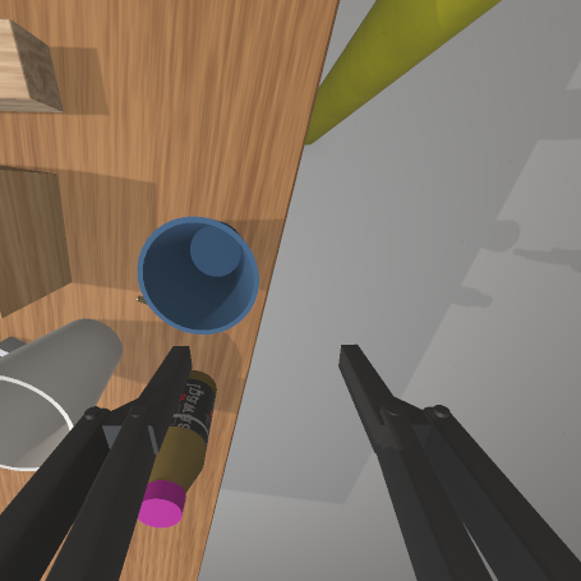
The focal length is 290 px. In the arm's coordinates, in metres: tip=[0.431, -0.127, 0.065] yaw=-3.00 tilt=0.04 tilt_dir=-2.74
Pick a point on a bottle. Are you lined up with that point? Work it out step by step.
Bottle: pixel (180, 453)
Where the gripper would land: (259, 280)
Offset right in the image ≈ -0.060 m
Offset up in the image ≈ -0.098 m
Image right, in the arm's axes = (cos(yaw), sin(yaw)) = (cos(-3.00), sin(-3.00)) = (-0.990, -0.141)
Image up, in the arm's axes = (-sin(yaw), cos(yaw)) = (0.141, -0.990)
Move = offset right × image right + offset up × image up = -0.060 × (-0.990, -0.141) + (-0.098) × (0.141, -0.990) = (0.046, 0.105) m
Goal = tip + move = (0.431, -0.127) + (0.046, 0.105) = (0.477, -0.022) m
Length of the move = √(0.046² + 0.105²) = 0.115 m
Lined up (within 0.02 m)? 0.115 ≥ 0.02, so no
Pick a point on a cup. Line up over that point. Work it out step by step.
Cup: pixel (198, 275)
Where the gripper would land: (259, 280)
Offset right in the image ≈ -0.050 m
Offset up in the image ≈ 0.010 m
Image right, in the arm's axes = (cos(yaw), sin(yaw)) = (cos(-3.00), sin(-3.00)) = (-0.990, -0.141)
Image up, in the arm's axes = (-sin(yaw), cos(yaw)) = (0.141, -0.990)
Move = offset right × image right + offset up × image up = -0.050 × (-0.990, -0.141) + 0.010 × (0.141, -0.990) = (0.051, -0.003) m
Goal = tip + move = (0.431, -0.127) + (0.051, -0.003) = (0.482, -0.130) m
Length of the move = √(0.051² + (-0.003)²) = 0.051 m
Already lined up (within 0.02 m)? 0.051 ≥ 0.02, so no
